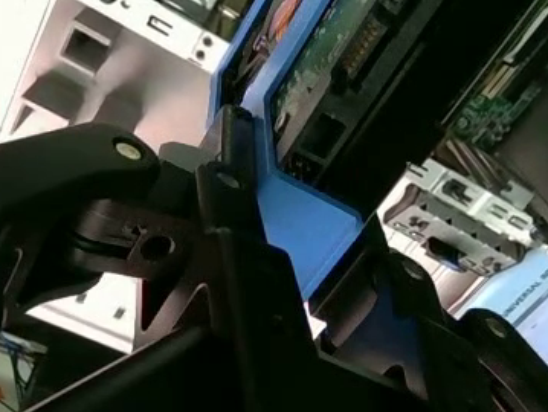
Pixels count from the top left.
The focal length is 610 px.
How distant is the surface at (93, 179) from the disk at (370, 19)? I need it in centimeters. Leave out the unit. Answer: 6.4
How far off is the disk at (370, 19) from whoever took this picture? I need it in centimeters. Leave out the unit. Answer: 12.3
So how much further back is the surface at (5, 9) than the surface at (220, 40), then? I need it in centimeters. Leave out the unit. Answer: 15.4
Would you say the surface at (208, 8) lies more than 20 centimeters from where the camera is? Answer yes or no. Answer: Yes.
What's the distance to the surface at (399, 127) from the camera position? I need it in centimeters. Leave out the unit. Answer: 13.0
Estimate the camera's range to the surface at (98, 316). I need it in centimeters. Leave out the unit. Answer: 58.3
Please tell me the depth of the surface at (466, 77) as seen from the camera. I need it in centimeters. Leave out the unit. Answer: 12.3
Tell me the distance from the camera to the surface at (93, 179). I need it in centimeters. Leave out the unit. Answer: 9.8
